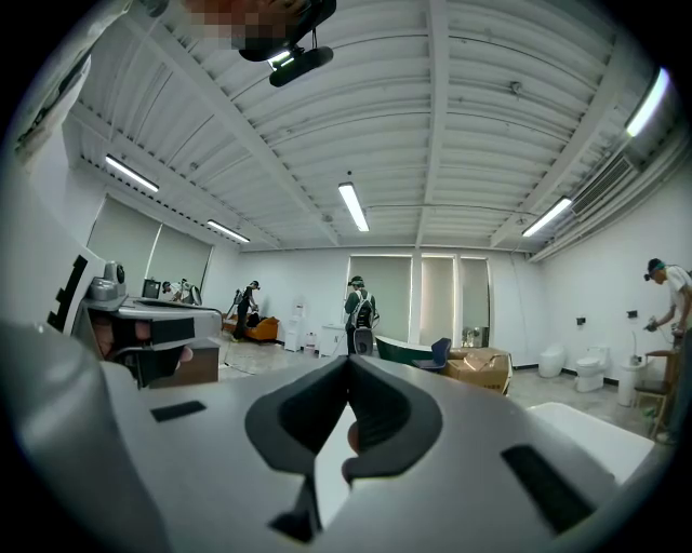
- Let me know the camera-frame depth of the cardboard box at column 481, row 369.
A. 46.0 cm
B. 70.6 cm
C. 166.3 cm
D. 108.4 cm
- C. 166.3 cm
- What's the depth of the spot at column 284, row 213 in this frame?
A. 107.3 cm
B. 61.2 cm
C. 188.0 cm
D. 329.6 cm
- D. 329.6 cm
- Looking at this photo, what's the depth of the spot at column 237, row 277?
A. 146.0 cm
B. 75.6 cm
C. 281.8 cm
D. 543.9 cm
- D. 543.9 cm
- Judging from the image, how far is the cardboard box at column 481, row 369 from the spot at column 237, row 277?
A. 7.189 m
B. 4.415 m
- A. 7.189 m
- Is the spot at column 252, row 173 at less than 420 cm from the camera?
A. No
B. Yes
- B. Yes
